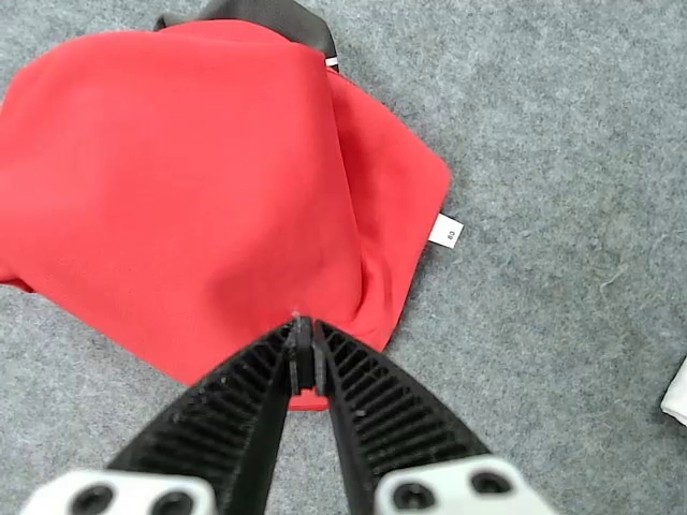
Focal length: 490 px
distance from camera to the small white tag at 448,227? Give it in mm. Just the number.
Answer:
257
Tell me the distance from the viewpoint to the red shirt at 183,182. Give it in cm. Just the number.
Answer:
19.5
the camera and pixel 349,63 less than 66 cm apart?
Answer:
yes
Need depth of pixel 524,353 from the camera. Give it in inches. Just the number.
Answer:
11.2
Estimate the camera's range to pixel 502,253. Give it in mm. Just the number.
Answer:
284
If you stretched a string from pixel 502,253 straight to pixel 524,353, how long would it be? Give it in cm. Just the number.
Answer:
5.9
